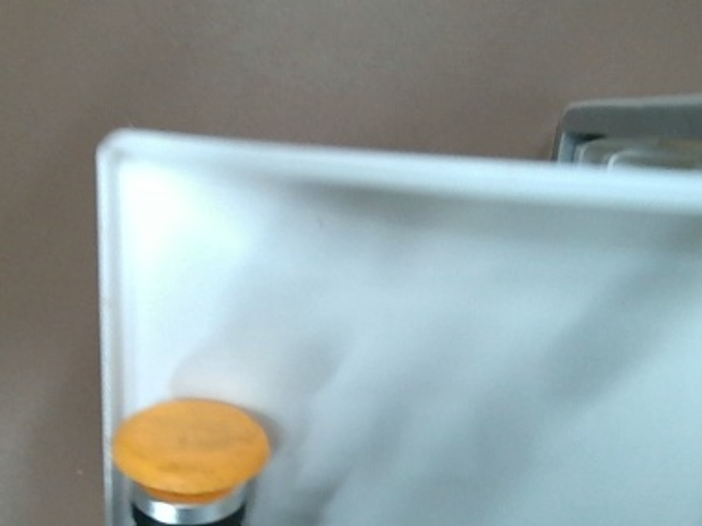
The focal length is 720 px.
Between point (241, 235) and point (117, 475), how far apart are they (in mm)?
74

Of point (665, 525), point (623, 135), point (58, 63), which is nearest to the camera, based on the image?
point (665, 525)

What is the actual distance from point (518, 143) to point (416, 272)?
23.3cm

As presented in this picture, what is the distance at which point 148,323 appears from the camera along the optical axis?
0.184 meters

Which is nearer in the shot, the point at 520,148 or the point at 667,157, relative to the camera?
the point at 667,157

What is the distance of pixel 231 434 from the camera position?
17.5cm

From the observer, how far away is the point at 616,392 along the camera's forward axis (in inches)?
7.26

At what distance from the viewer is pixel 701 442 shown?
186 millimetres

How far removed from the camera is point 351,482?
196 mm

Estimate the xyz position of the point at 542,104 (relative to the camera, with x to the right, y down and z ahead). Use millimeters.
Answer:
(96, -81, 385)

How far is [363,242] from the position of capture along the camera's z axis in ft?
0.575

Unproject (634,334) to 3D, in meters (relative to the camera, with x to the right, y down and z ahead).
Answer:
(0.067, 0.018, 0.179)

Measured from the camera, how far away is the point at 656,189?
16.1 cm

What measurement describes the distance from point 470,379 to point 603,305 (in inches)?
1.43

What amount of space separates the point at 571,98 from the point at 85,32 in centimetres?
25.6

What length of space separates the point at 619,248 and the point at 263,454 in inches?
3.84

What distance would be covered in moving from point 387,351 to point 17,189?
0.300 meters

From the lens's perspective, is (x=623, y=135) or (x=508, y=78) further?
(x=508, y=78)

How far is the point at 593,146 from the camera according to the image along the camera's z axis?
33.7 centimetres

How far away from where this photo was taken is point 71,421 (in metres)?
0.430

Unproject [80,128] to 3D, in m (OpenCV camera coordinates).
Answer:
(-0.151, -0.075, 0.389)

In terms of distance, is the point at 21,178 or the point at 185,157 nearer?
the point at 185,157

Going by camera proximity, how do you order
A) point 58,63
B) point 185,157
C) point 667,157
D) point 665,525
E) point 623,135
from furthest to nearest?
point 58,63
point 623,135
point 667,157
point 665,525
point 185,157
